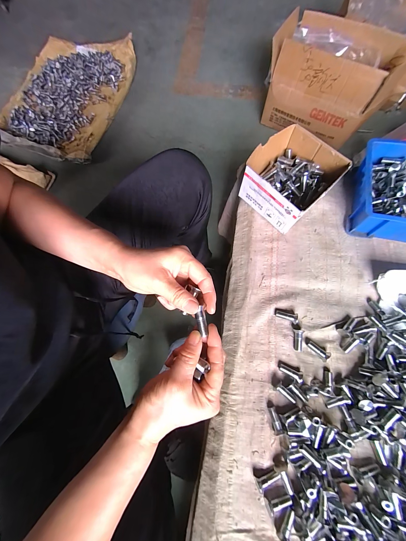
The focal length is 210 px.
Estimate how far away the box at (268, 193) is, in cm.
41.1
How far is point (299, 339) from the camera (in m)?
0.346
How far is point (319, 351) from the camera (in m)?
0.341
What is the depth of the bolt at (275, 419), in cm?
31.7
